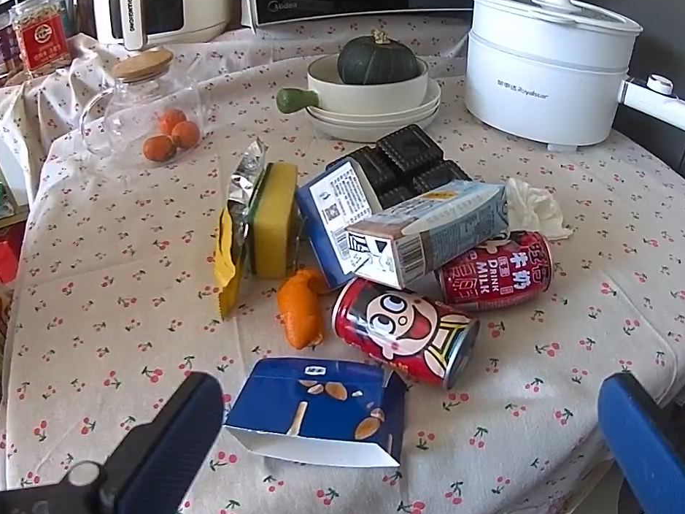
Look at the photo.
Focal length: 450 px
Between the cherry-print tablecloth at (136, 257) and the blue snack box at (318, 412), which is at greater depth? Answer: cherry-print tablecloth
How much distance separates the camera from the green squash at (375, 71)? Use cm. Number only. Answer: 49.4
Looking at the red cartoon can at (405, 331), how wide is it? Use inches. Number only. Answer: 1.9
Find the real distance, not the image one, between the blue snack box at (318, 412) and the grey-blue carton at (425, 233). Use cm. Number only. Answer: 12.4
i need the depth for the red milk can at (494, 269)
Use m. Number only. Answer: 0.310
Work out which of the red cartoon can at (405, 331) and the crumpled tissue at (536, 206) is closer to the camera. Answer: red cartoon can
